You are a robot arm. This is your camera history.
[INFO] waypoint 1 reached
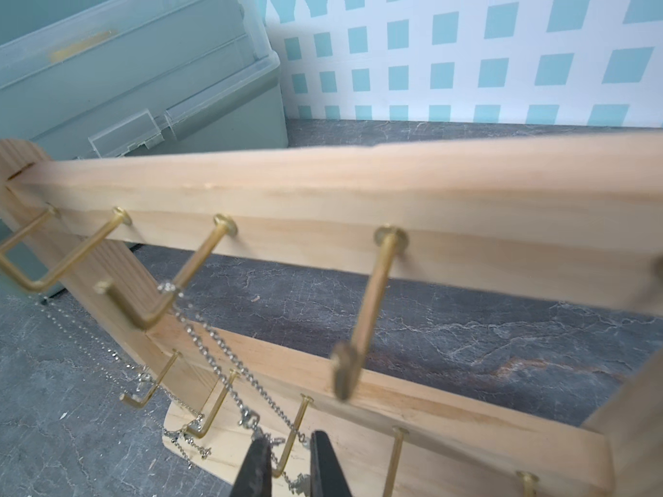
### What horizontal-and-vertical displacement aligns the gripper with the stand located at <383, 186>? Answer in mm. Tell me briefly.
It needs 17 mm to the right and 76 mm up.

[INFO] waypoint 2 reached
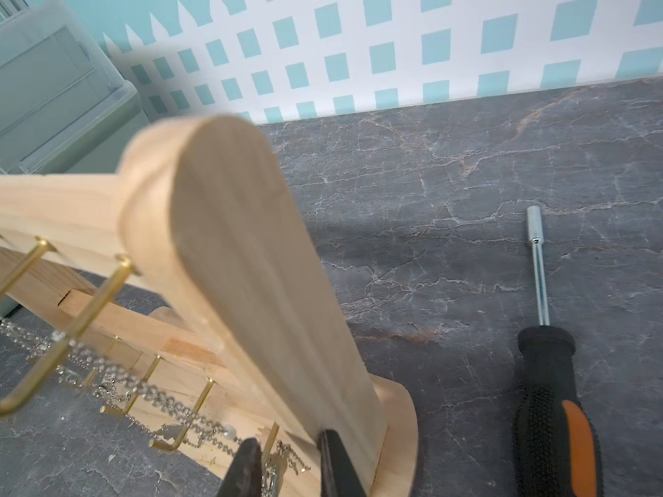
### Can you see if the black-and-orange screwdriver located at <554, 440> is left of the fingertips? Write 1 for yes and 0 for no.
0

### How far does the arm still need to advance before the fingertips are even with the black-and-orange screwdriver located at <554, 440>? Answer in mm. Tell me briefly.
About 37 mm along the axis.

